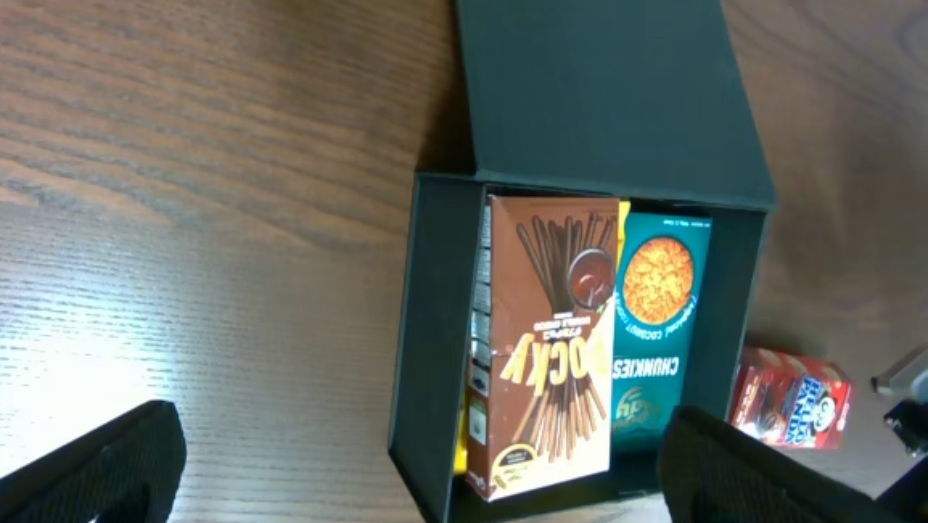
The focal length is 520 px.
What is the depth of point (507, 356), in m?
0.250
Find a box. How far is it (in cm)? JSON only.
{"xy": [611, 116], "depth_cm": 27.5}
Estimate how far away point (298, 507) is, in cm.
32.2
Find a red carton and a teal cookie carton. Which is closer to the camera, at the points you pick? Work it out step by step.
Red carton: pixel (790, 411), depth: about 41.1 cm
Teal cookie carton: pixel (665, 238), depth: about 33.0 cm
Depths: 33.0 < 41.1
Answer: teal cookie carton
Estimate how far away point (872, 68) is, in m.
0.437
